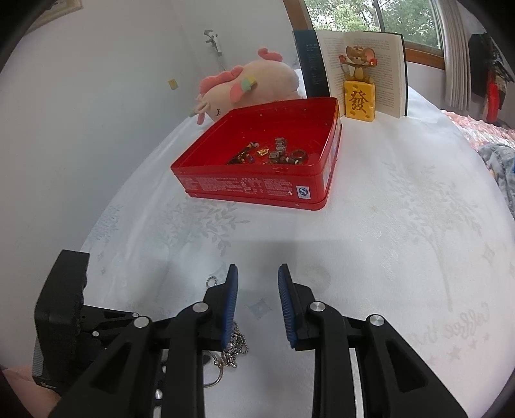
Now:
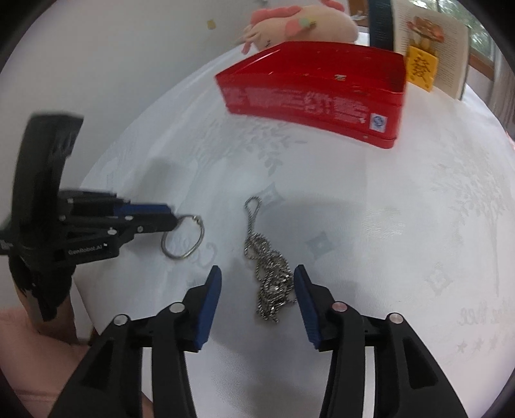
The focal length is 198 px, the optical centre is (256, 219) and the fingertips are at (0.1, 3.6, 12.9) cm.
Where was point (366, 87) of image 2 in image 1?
[285, 166]
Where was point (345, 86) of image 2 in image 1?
[269, 169]
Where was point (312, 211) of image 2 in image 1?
[253, 282]
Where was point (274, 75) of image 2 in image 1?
[212, 166]
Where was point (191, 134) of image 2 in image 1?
[161, 220]
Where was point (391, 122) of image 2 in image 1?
[314, 189]
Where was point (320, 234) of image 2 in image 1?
[260, 300]
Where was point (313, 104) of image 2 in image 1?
[248, 186]
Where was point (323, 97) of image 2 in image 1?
[254, 180]
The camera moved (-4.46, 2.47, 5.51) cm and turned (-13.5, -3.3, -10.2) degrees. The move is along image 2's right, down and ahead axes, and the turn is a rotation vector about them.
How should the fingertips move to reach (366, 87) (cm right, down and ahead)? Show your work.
Same point in image 1: (285, 166)
Lens distortion: too large to triangulate
Estimated depth ≈ 12.9 cm
Right of the camera ≈ 9.9 cm
Down from the camera ≈ -11.9 cm
Offset = (right, down, depth) - fingertips = (9.9, -11.9, 12.9) - (0.1, 3.6, 12.9) = (9.8, -15.5, 0.0) cm
Is that point where the fingertips would close? no
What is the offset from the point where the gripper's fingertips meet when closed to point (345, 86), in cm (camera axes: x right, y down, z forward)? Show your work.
Same point in image 1: (269, 169)
Lens distortion: too large to triangulate
Estimated depth ≈ 14.1 cm
Right of the camera ≈ 8.3 cm
Down from the camera ≈ -12.5 cm
Offset = (right, down, depth) - fingertips = (8.3, -12.5, 14.1) - (0.1, 3.6, 12.9) = (8.2, -16.1, 1.2) cm
Is that point where the fingertips would close? no
